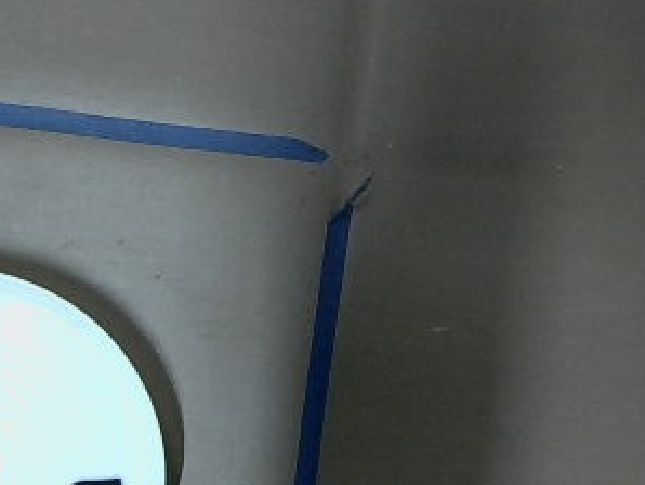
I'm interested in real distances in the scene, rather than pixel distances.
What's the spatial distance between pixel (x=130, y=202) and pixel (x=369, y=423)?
approx 14.6cm

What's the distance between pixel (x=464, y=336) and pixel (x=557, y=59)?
That's roughly 13.0cm.

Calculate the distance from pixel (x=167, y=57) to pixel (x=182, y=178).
Somewhere around 5.3cm.

